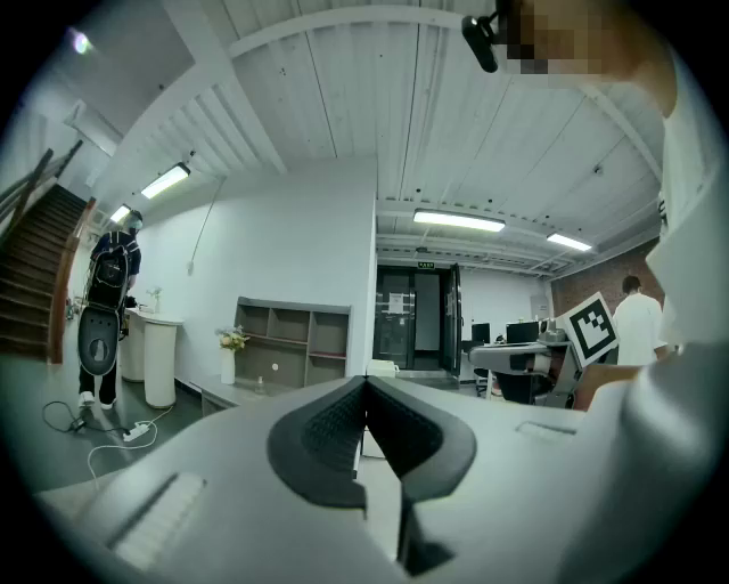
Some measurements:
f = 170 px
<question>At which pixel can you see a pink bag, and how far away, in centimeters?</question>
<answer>No pink bag visible</answer>
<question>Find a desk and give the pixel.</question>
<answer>(245, 394)</answer>
